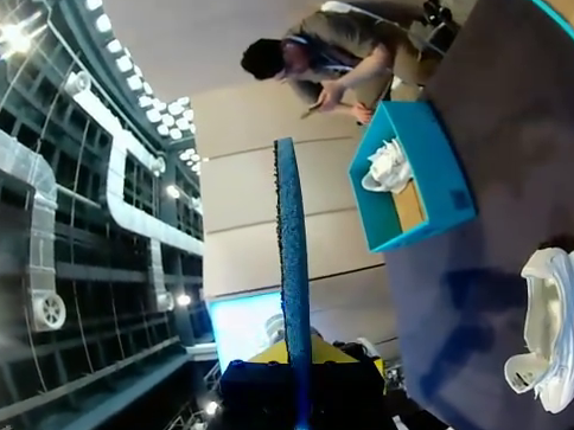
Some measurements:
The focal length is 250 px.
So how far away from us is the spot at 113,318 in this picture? ~13.1 feet
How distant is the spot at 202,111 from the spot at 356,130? ~5.6 feet
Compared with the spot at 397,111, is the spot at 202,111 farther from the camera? Yes
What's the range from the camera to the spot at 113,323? ~12.9 feet
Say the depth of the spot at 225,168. ~8.3 feet
